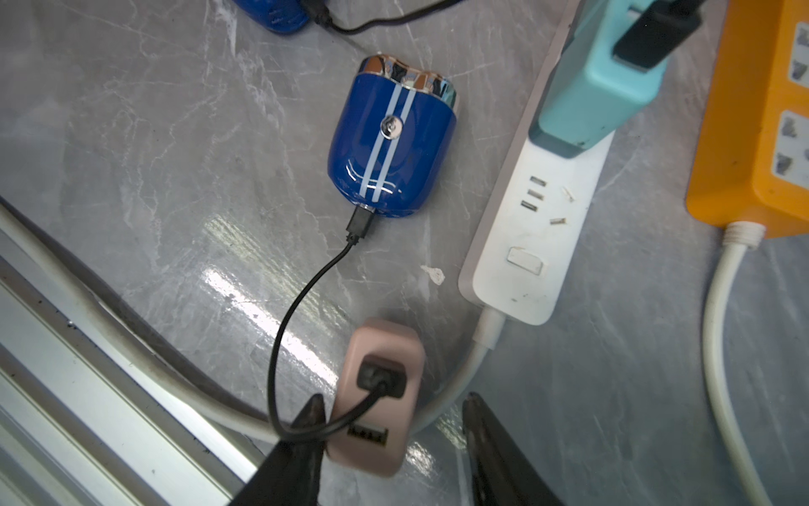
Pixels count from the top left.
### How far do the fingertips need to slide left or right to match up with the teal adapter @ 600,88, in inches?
Right by 2.8in

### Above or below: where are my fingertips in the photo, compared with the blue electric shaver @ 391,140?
Below

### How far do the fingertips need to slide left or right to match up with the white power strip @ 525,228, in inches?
Right by 2.4in

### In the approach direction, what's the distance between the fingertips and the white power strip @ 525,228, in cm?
Approx. 6.3cm

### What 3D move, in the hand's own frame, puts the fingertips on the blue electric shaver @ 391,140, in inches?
Left by 0.1in; up by 2.8in; forward by 3.0in

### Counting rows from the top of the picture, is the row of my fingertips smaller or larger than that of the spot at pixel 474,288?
Larger

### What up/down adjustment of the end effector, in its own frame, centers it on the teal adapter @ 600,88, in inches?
Up by 3.5in

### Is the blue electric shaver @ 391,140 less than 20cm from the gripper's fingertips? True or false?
True

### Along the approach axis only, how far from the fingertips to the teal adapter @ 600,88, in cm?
Approx. 4.8cm

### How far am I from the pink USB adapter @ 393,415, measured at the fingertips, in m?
Approx. 0.002m

